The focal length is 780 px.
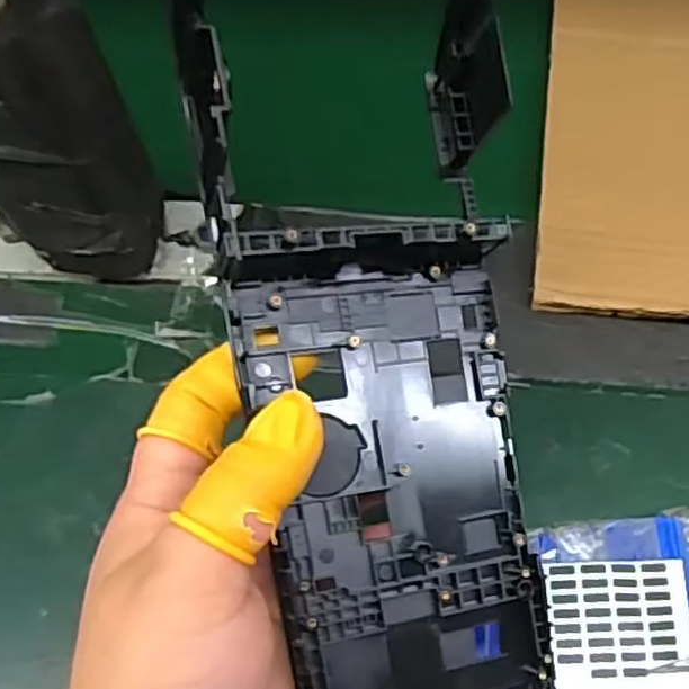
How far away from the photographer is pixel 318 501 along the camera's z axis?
209 mm

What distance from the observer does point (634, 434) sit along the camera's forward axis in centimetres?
29.5

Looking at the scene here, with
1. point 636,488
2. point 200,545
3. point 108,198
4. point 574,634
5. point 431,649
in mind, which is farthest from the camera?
point 108,198

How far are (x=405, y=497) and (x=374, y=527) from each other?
0.041 ft

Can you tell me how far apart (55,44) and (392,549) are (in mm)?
194

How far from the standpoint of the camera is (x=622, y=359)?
31.2cm

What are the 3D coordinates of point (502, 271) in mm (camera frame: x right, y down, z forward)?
(68, -28, 338)

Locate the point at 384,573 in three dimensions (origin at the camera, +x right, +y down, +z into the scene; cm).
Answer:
(1.1, 6.4, 20.7)

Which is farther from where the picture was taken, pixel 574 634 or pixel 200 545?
pixel 574 634

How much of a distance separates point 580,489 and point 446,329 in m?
0.099

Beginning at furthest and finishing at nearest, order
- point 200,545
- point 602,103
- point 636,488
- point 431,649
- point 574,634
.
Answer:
1. point 602,103
2. point 636,488
3. point 574,634
4. point 431,649
5. point 200,545

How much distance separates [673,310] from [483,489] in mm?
140

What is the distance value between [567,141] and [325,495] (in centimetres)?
22.9

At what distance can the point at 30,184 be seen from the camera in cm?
31.1

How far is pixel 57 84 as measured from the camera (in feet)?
0.943

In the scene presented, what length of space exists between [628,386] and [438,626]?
14.4cm

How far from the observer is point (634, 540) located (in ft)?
0.858

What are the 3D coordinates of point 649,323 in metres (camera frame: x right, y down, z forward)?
(0.126, -0.007, 0.319)

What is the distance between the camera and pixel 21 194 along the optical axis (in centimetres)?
31.4

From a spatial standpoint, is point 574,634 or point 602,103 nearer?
point 574,634

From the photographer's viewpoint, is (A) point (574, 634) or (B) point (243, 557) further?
(A) point (574, 634)

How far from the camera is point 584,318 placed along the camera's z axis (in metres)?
0.324

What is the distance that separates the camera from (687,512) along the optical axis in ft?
0.876
